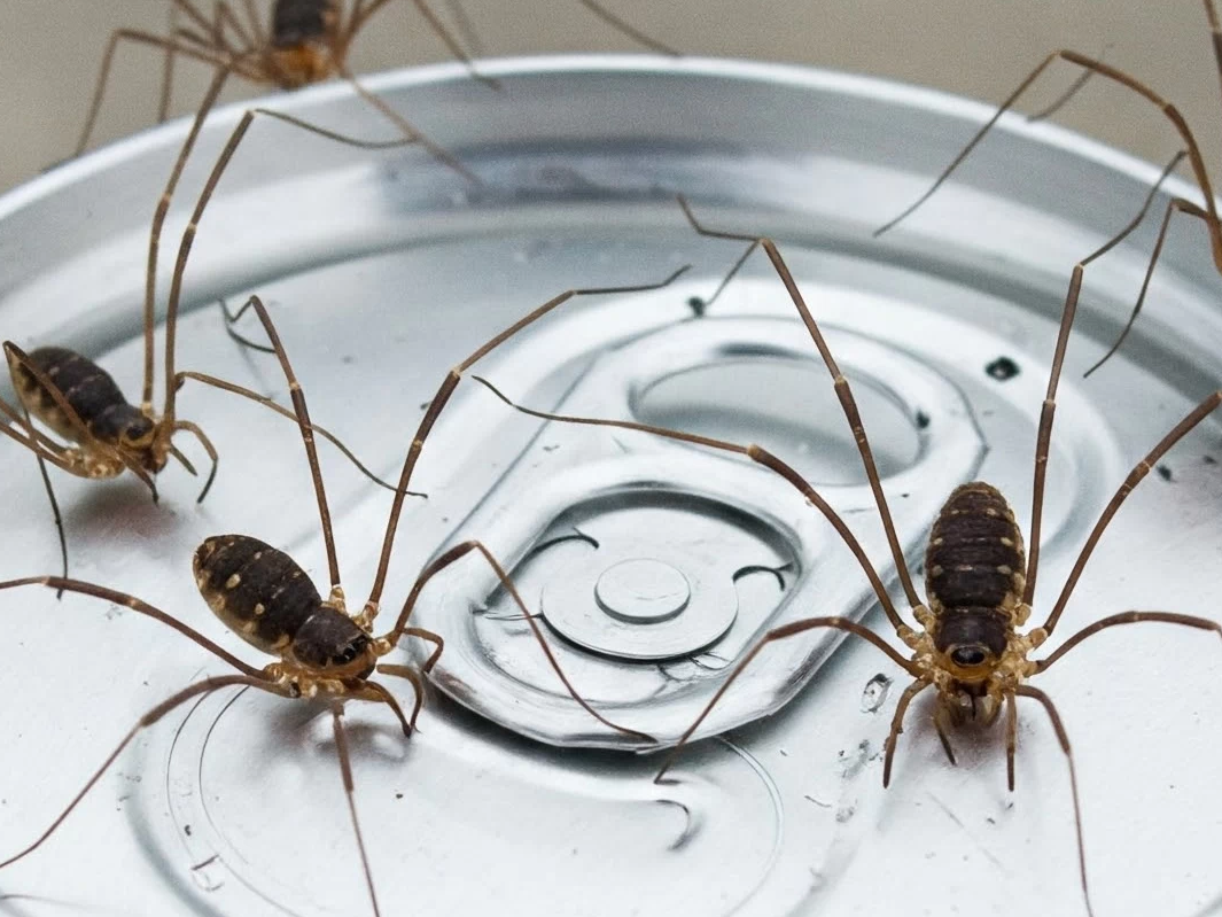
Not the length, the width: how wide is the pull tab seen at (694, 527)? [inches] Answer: 0.5 in
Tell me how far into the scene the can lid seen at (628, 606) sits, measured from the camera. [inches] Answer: 5.2 in
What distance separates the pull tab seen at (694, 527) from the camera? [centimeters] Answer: 13.6 cm
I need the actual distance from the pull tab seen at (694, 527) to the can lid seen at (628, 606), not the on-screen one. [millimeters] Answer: 6 mm
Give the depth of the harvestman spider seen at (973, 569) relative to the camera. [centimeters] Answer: 12.6 cm
